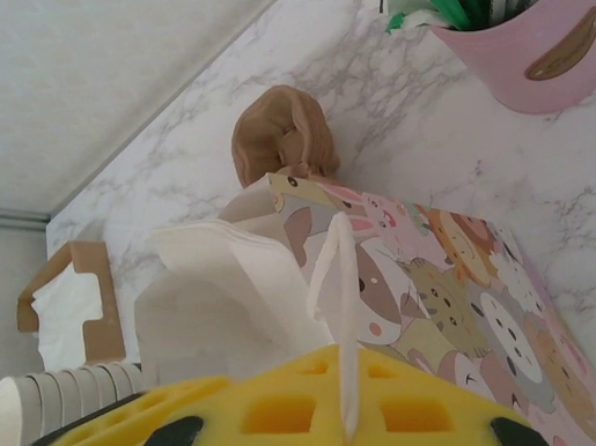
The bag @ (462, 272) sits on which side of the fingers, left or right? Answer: right
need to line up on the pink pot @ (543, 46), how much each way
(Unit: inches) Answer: 4.7 right, 1.5 up
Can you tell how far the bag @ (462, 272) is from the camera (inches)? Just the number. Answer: 9.6
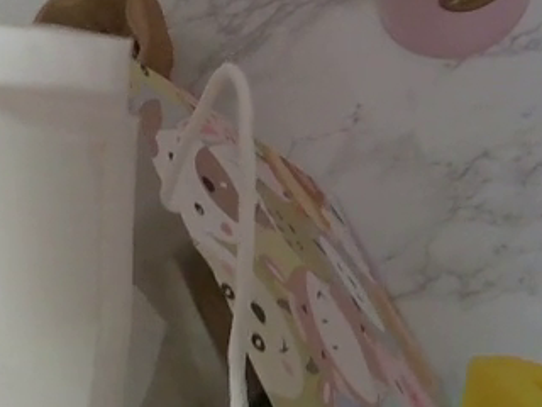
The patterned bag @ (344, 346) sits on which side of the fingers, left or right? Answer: right
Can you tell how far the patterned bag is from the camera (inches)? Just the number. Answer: 9.3
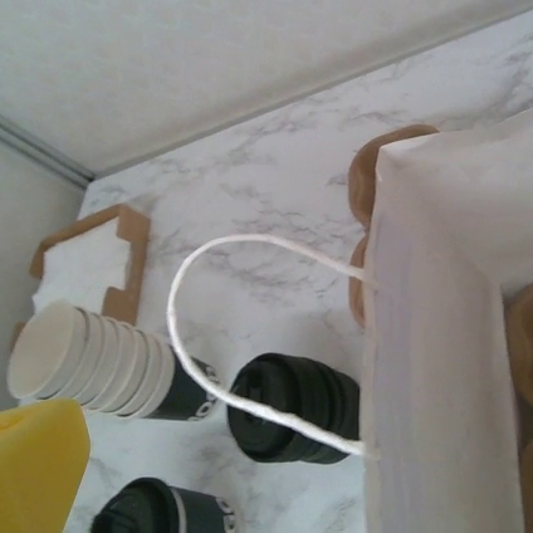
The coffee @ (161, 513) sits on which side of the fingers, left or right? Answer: left
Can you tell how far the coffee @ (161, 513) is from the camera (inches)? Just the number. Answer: 15.9
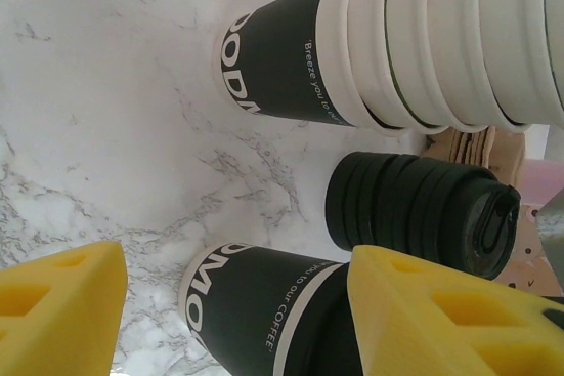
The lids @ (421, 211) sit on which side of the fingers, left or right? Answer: right
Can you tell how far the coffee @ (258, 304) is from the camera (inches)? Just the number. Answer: 7.3
